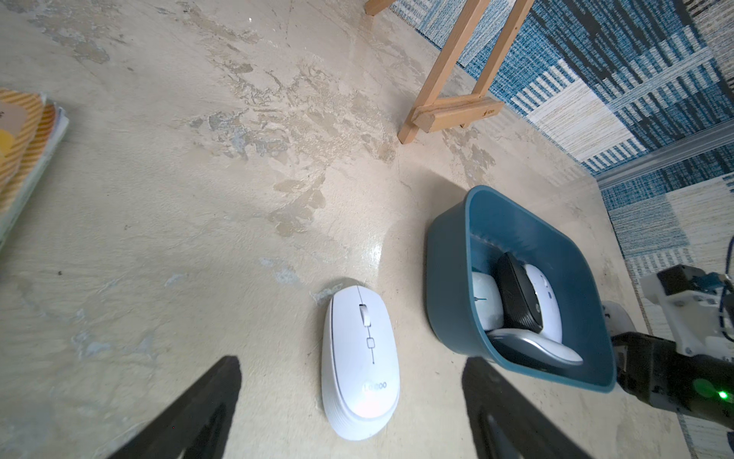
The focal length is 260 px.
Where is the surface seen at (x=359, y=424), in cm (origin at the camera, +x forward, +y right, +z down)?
(16.6, 0.3, 12.2)

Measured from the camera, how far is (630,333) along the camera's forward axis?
1.030 feet

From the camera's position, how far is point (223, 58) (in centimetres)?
23.6

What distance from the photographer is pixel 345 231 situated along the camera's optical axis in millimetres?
240

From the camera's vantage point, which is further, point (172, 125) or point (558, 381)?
point (558, 381)

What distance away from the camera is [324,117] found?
0.28 meters

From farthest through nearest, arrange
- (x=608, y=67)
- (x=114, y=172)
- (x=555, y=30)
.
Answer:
1. (x=608, y=67)
2. (x=555, y=30)
3. (x=114, y=172)

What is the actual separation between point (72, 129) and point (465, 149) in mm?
425

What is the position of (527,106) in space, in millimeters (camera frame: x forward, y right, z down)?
(574, 387, -244)

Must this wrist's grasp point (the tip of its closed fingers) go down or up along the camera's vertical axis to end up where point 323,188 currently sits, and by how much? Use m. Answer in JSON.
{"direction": "up", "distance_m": 0.081}

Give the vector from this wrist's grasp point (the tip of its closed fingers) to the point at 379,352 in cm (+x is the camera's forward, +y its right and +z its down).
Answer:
(9.3, 1.8, 3.8)

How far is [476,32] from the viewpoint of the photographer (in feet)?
1.53

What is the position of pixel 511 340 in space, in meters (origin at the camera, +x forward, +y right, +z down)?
(0.255, 0.156, 0.110)

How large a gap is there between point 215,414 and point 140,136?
18.6 cm

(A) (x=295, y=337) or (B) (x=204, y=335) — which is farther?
(A) (x=295, y=337)

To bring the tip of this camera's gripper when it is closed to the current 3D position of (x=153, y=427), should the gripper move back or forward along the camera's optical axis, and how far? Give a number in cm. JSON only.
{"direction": "back", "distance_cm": 3.2}

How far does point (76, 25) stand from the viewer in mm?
183

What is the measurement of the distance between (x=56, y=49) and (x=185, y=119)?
0.271ft

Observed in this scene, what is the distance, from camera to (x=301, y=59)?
28.6 cm

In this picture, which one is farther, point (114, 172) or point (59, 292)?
point (114, 172)

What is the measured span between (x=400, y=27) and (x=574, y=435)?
590 millimetres

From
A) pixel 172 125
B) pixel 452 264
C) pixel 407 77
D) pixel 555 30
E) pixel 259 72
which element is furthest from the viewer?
pixel 555 30

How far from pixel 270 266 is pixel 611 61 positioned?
2.279ft

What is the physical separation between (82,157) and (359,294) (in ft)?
0.66

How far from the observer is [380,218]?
0.27m

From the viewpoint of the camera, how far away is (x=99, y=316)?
0.14m

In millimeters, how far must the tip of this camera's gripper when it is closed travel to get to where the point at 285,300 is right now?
112
